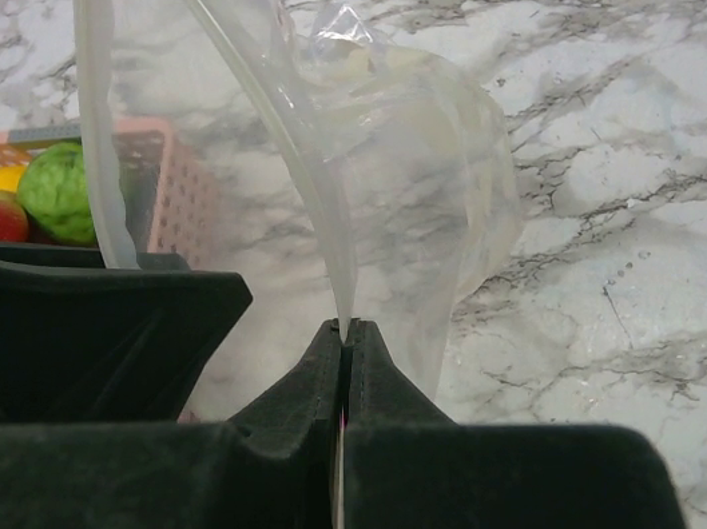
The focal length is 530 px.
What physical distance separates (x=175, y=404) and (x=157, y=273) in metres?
0.038

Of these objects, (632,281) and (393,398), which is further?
(632,281)

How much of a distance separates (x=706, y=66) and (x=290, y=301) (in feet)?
1.135

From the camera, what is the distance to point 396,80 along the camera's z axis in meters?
0.415

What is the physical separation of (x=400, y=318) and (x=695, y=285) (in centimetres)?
19.4

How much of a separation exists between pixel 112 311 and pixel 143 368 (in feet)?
0.062

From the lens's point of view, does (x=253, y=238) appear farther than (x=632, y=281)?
Yes

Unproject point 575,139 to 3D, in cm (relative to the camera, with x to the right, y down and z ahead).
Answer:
(16.1, -9.0, 37.2)

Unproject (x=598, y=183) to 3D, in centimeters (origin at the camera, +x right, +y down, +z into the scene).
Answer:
(17.1, -5.7, 35.9)

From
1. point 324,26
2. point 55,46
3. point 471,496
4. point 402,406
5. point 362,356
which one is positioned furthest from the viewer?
point 55,46

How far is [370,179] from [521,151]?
113 mm

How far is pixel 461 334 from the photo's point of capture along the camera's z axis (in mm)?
357

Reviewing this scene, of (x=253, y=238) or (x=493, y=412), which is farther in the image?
(x=253, y=238)

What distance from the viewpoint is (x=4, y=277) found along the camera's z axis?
109 millimetres

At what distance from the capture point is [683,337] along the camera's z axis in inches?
12.58

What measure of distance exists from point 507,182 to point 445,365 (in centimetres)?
13.9

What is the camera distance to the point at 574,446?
32 millimetres

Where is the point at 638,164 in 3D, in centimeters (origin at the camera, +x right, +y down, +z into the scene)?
(19.8, -6.9, 35.5)

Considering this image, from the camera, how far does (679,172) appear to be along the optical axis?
1.135 ft

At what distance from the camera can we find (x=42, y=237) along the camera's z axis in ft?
1.237

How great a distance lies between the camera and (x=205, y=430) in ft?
0.117

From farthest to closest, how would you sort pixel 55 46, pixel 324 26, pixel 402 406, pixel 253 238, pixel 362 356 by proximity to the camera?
pixel 55 46 → pixel 324 26 → pixel 253 238 → pixel 362 356 → pixel 402 406

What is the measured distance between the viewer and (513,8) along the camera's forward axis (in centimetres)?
41.3
